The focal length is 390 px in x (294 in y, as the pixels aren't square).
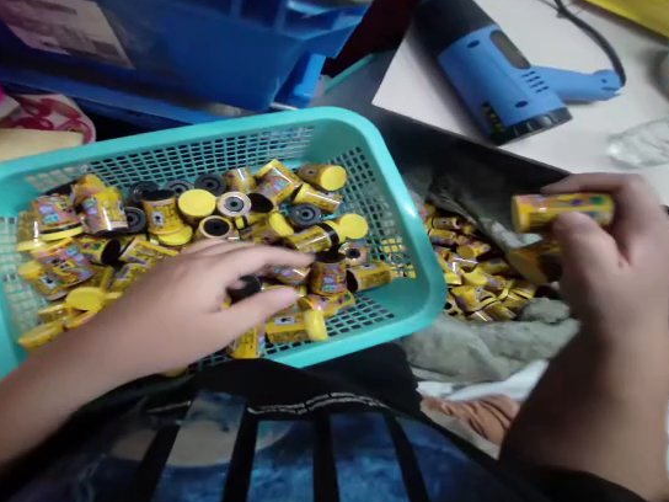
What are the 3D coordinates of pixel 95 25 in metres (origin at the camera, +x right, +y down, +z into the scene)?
(-0.177, -0.223, 0.232)

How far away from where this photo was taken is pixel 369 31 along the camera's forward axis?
2.217 feet

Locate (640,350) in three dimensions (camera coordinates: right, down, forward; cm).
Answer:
(16.3, 6.8, 26.8)

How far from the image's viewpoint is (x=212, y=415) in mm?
202

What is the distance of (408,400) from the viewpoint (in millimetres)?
467

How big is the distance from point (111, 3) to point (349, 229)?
298 mm

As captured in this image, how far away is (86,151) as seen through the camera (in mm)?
268

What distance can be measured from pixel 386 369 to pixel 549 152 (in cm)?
38.5

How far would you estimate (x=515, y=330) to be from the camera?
638 millimetres

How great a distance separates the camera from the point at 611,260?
0.24 metres

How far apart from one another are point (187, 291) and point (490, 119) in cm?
39.5

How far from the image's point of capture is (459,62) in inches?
16.34

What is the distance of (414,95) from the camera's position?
436mm

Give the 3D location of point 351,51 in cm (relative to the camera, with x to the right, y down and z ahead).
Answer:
(3.3, -48.2, 67.0)

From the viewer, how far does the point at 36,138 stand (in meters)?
0.33
